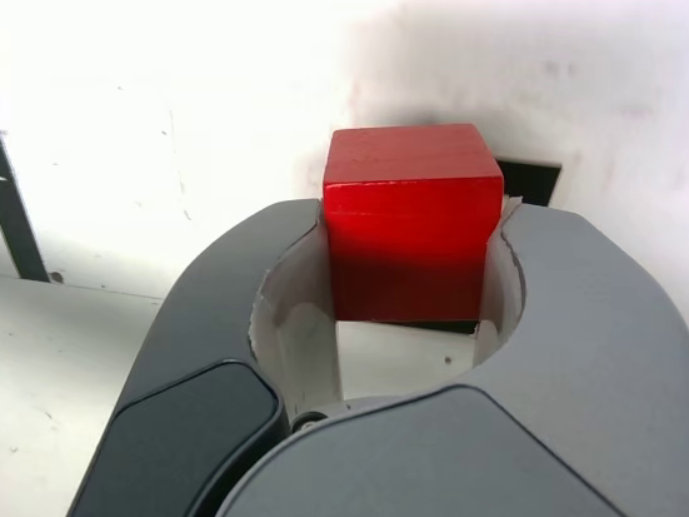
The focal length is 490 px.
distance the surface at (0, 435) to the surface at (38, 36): 13 inches.
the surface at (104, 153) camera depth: 9 inches.
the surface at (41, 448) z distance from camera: 16 inches.
